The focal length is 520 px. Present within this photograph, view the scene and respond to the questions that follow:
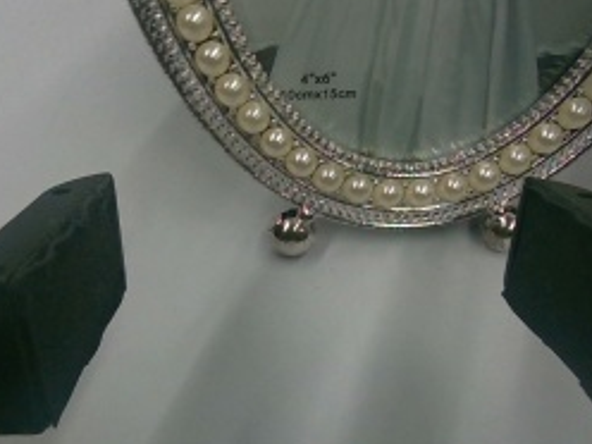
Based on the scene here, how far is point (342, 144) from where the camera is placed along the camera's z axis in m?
0.117

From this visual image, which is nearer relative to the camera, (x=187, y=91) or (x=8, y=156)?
(x=187, y=91)

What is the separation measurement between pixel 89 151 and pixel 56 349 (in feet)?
0.334

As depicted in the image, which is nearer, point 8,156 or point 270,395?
point 270,395

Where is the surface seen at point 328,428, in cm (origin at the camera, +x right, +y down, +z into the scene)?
(0.7, 4.6, 11.5)

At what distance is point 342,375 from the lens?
0.400 feet

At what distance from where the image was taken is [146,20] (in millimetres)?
96

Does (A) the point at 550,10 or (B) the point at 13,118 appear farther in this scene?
(B) the point at 13,118

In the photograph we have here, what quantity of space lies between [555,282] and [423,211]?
0.042 metres

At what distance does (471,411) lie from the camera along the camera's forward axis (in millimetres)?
117

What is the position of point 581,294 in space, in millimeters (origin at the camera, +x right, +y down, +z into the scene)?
(45, 11, 82)

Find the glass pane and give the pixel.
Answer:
(421, 39)

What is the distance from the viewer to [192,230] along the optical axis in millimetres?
145

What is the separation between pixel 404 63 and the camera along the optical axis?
0.358ft

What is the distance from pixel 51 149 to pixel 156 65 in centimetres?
4.8

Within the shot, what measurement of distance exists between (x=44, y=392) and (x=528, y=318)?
0.265 feet

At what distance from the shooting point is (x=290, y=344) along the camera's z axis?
0.413ft

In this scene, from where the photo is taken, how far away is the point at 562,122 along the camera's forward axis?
118 mm
